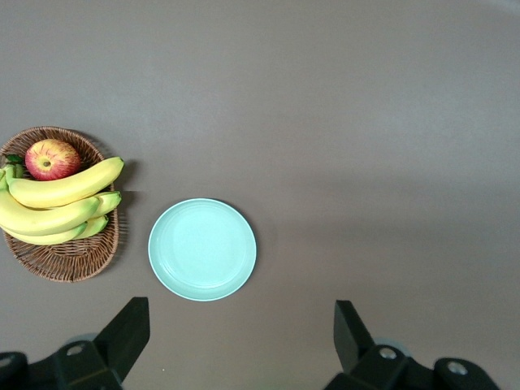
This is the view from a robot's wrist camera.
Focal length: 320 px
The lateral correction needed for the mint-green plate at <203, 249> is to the left.
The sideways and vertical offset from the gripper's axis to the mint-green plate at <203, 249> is 103 millimeters to the left and 72 millimeters down.
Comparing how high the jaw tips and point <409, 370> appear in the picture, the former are higher.
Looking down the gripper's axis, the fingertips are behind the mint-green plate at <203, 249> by 431 millimeters.
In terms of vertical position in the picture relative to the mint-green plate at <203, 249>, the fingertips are further down.
